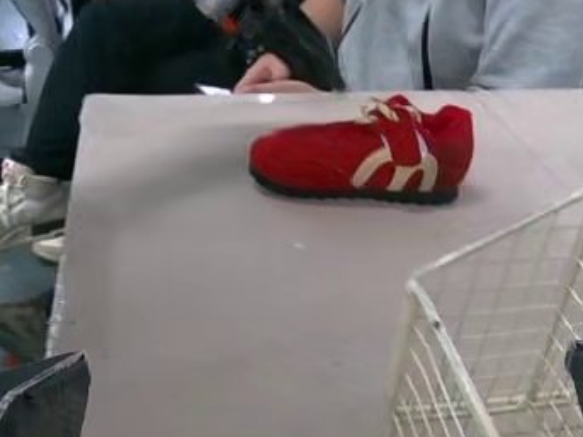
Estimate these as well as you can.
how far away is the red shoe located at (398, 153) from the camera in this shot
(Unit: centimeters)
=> 47.0
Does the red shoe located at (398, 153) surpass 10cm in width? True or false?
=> false
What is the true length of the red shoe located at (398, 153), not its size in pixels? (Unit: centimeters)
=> 15.6
